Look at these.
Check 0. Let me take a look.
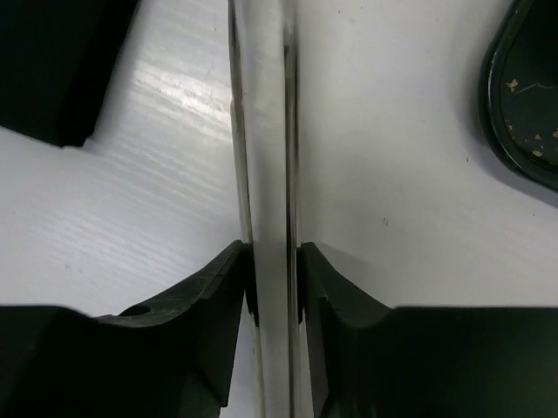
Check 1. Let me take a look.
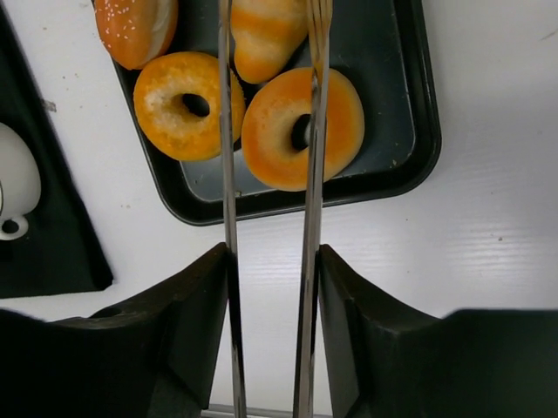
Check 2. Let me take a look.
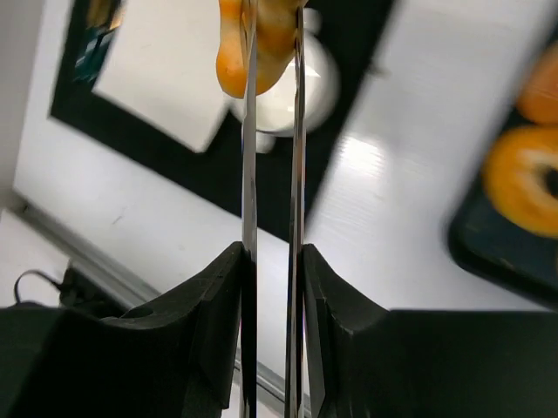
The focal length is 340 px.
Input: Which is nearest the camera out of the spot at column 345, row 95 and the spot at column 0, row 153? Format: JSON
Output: {"estimate": "spot at column 345, row 95"}
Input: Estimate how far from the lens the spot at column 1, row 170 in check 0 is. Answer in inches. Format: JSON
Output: {"estimate_in": 5.6}
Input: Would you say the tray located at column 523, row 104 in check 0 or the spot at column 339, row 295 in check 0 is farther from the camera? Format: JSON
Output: {"estimate": "tray located at column 523, row 104 in check 0"}
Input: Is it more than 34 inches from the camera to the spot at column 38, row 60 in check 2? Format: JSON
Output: {"estimate": false}
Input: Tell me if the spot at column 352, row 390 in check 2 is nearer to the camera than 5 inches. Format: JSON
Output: {"estimate": true}
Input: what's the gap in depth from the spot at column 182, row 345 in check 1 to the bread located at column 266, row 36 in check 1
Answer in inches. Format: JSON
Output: {"estimate_in": 5.9}
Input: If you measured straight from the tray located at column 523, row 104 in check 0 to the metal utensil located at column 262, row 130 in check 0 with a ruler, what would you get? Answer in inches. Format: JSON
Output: {"estimate_in": 4.5}
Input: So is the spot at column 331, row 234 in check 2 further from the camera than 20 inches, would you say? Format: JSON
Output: {"estimate": false}
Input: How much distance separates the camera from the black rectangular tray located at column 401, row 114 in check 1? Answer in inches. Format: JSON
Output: {"estimate_in": 9.7}
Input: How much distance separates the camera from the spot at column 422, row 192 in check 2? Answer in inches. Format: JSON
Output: {"estimate_in": 13.7}
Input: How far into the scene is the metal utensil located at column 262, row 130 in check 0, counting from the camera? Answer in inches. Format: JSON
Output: {"estimate_in": 5.7}
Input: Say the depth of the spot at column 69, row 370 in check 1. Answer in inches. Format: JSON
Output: {"estimate_in": 1.8}
